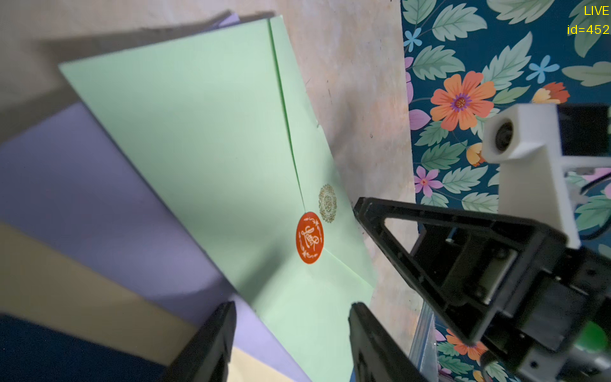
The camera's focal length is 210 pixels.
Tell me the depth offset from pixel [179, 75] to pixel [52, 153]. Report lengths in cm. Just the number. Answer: -2.2
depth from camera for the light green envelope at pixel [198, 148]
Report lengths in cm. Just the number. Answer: 9.0
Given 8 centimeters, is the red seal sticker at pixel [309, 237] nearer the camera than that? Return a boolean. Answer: false
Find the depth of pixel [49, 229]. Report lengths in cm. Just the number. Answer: 6.2
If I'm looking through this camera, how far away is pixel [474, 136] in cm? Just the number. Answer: 37.6
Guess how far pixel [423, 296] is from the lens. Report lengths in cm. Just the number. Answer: 12.9
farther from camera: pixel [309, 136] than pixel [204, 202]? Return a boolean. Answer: true
